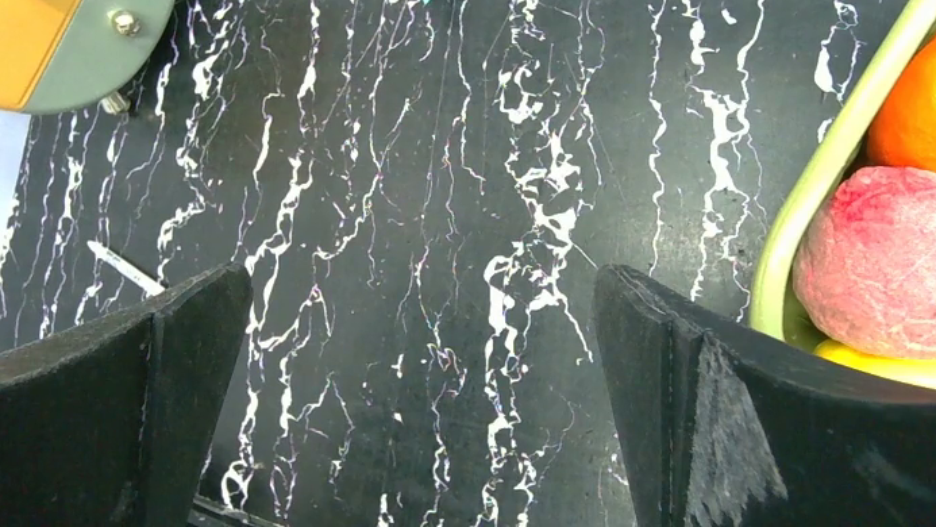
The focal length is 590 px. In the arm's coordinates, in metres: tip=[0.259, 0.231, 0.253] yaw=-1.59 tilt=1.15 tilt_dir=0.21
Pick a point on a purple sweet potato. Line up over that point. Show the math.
Purple sweet potato: at (911, 256)
Where the gripper would land: (606, 312)
Offset right in the image ≈ 0.130 m
Offset up in the image ≈ 0.010 m
Image right, in the arm's axes = (cos(yaw), sin(yaw)) = (cos(-1.59), sin(-1.59)) = (-0.019, -1.000)
Image up, in the arm's axes = (-sin(yaw), cos(yaw)) = (1.000, -0.019)
Move = offset right × image right + offset up × image up = 0.130 × (-0.019, -1.000) + 0.010 × (1.000, -0.019) = (0.008, -0.130) m
New position = tip + move = (0.259, 0.231) + (0.008, -0.130) = (0.267, 0.101) m
Length of the move = √(0.008² + (-0.130)²) = 0.130 m
Already lined up (within 0.02 m)? 0.130 ≥ 0.02, so no
